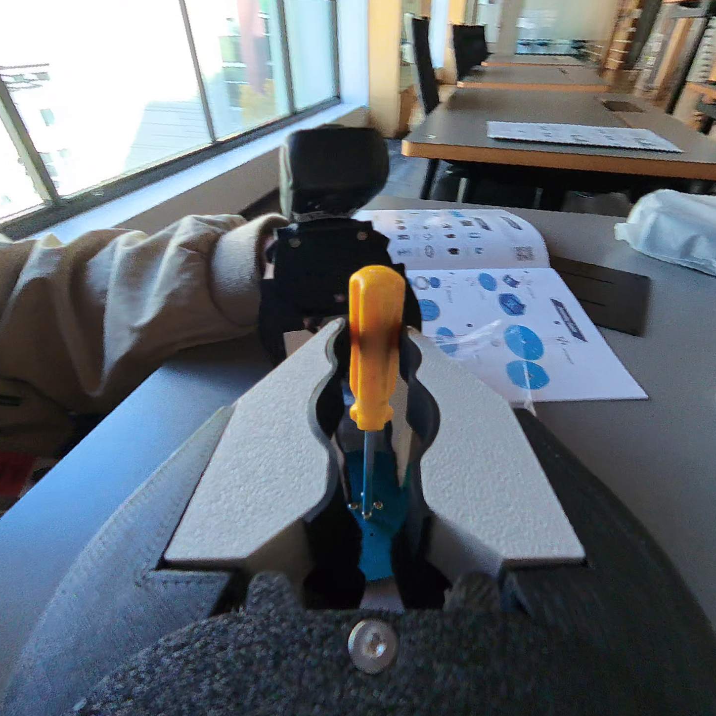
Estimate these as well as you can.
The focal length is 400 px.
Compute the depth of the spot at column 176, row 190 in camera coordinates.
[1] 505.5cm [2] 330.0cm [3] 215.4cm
[3]
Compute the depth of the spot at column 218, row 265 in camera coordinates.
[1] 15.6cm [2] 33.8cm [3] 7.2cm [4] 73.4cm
[2]
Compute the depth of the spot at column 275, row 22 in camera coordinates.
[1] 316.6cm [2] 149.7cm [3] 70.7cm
[1]
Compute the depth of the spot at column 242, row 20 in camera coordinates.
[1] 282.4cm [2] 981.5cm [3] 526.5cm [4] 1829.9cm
[1]
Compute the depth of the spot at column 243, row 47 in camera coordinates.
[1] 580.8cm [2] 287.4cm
[2]
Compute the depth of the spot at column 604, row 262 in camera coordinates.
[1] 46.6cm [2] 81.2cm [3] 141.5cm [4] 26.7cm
[1]
